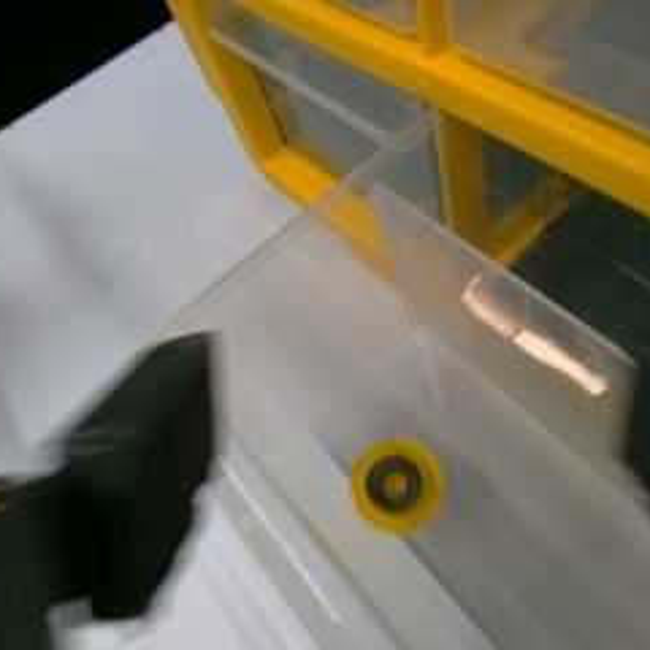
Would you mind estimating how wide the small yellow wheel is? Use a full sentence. The estimated width of the small yellow wheel is 2.7 cm.
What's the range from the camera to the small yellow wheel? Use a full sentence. Seen from the camera, the small yellow wheel lies at a depth of 18.5 cm.
